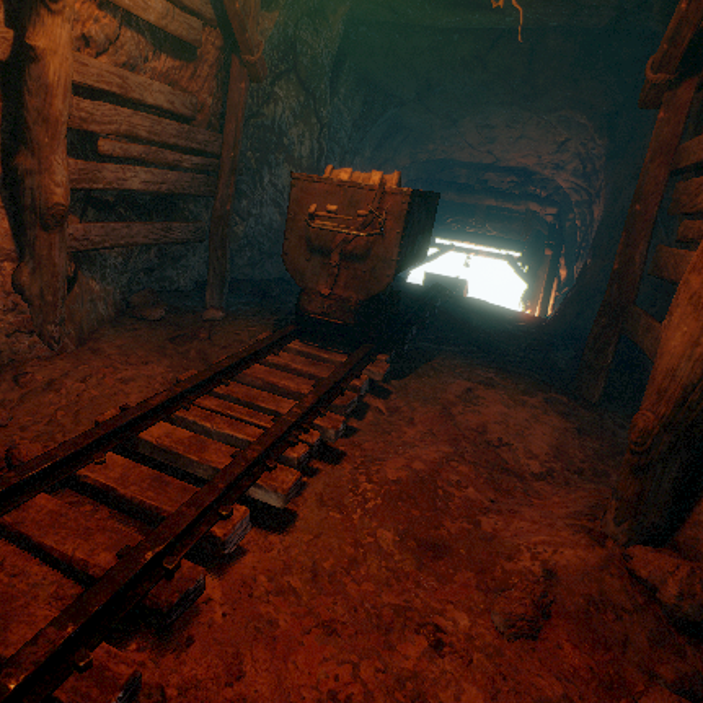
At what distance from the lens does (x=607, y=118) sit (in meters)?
9.80

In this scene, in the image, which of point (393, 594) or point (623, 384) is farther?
point (623, 384)

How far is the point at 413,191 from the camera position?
13.3 feet

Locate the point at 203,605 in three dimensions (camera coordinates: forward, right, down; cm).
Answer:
(197, -57, 95)

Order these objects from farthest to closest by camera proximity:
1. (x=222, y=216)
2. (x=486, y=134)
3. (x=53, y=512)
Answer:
(x=486, y=134) → (x=222, y=216) → (x=53, y=512)

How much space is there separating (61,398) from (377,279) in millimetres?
2515

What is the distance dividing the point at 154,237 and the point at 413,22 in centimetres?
622

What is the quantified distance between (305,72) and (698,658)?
26.7 ft

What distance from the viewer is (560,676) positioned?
2.08 m

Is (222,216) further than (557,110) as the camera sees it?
No

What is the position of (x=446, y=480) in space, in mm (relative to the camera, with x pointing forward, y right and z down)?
(3275, 543, 763)

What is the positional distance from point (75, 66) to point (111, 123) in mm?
568

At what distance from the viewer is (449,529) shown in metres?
2.85

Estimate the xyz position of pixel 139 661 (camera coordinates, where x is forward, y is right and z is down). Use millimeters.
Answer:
(1690, -699, 1007)

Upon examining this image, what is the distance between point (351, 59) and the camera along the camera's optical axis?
32.6 ft

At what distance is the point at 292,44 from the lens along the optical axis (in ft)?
24.3

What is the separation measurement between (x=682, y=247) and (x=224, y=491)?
207 inches

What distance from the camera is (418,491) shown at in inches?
122

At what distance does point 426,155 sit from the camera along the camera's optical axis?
12.9 m

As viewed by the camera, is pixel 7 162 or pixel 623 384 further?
pixel 623 384

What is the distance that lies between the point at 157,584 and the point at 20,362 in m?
2.61

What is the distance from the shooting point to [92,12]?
390 cm

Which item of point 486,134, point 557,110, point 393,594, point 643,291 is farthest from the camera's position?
point 486,134
